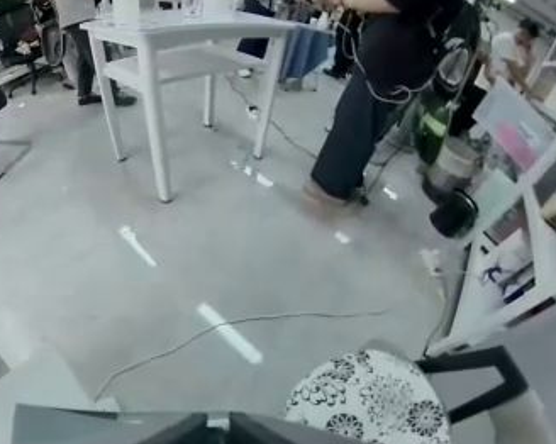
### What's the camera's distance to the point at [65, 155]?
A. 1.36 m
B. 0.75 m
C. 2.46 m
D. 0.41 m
A

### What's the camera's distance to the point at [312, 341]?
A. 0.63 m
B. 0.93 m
B

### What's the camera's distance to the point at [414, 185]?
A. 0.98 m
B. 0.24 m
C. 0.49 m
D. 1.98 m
D

